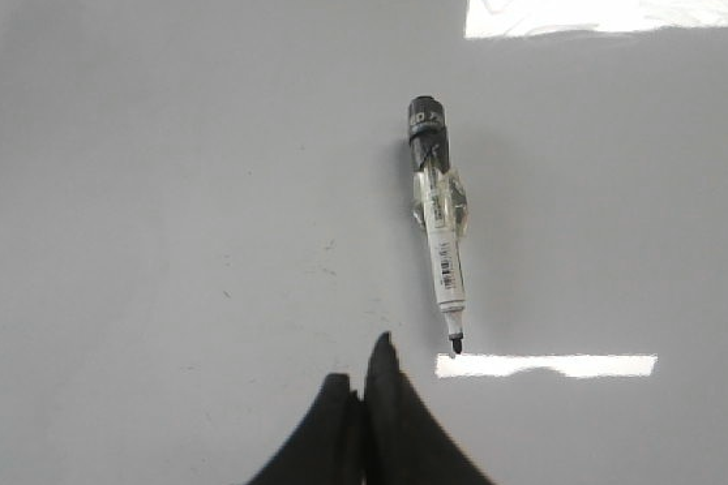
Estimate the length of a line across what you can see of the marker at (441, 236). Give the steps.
True span ≈ 12.8 cm
Opposite edges: (431, 97), (449, 340)
Apparent span = √((449 - 431)² + (340 - 97)²) = 244 px
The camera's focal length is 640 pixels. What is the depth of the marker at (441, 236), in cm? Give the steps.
Distance from the camera = focal length · true span / apparent span = 640 · 12.8 / 244 = 33.6 cm
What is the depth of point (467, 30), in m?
0.378
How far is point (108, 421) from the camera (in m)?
0.338
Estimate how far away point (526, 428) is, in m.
0.325
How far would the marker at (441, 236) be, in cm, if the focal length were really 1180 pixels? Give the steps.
Distance from the camera = focal length · true span / apparent span = 1180 · 12.8 / 244 = 61.9 cm
